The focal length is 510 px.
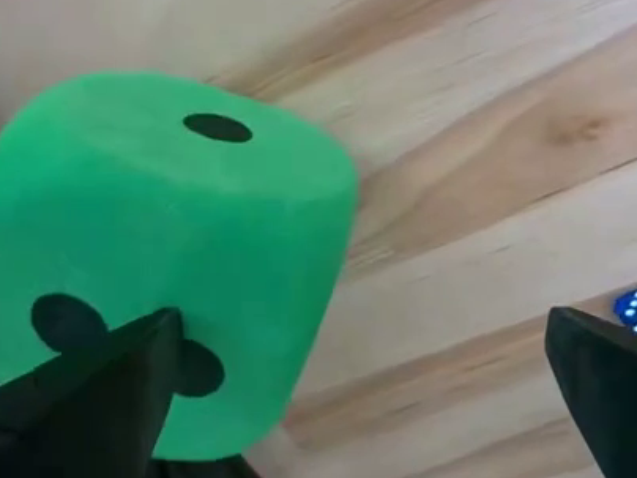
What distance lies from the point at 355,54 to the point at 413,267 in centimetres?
7.9

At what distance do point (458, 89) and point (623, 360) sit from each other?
0.100m

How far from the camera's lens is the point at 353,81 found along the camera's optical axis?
0.522 ft

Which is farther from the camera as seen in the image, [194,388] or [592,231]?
[592,231]

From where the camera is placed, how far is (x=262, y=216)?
10.2 cm

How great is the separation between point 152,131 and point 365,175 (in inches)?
3.19

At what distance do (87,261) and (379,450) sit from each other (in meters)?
0.184

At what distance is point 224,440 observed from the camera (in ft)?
0.392

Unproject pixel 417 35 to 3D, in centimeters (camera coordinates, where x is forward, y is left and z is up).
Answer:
(15.1, -2.9, 6.0)

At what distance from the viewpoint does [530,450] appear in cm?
23.1

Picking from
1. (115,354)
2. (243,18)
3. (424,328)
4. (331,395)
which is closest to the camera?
(115,354)

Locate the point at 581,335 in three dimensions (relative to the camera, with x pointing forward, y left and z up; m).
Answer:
(0.094, -0.049, -0.018)

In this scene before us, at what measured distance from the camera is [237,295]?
4.05 inches

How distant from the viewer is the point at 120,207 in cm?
9.9

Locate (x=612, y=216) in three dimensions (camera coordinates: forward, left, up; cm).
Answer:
(17.3, -10.0, 0.8)

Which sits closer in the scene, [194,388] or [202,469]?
[194,388]

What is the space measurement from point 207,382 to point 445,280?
0.108 meters

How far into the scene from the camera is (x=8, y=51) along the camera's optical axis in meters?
0.164

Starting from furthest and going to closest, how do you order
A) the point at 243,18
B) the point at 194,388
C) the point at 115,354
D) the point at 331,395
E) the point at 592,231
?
the point at 331,395, the point at 592,231, the point at 243,18, the point at 194,388, the point at 115,354

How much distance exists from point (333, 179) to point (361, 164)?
46 millimetres

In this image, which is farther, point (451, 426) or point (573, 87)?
point (451, 426)

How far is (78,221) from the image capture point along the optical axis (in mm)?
101

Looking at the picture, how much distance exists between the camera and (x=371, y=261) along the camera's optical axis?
0.625ft
